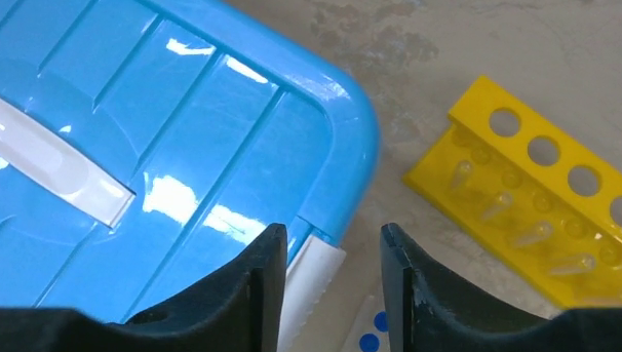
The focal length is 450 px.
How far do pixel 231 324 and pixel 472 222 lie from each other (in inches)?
12.45

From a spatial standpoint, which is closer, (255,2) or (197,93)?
(197,93)

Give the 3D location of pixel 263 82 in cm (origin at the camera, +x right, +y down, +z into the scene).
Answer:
(-2.4, -4.7, 22.6)

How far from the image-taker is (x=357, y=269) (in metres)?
0.372

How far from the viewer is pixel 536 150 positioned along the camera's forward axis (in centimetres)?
29.5

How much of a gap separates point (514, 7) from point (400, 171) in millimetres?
196

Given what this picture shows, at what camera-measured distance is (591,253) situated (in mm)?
282

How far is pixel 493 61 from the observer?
402mm

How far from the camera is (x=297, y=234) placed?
193 mm

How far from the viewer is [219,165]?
0.718 ft

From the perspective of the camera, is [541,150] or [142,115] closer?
[142,115]

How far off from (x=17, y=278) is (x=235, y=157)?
4.73 inches

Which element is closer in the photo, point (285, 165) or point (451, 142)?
point (285, 165)

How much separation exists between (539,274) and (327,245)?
0.747 ft

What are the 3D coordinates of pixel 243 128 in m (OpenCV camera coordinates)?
(-0.033, -0.023, 0.222)

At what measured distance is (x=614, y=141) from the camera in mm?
367

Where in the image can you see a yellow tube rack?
(592, 209)

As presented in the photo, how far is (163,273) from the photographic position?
20.9 cm
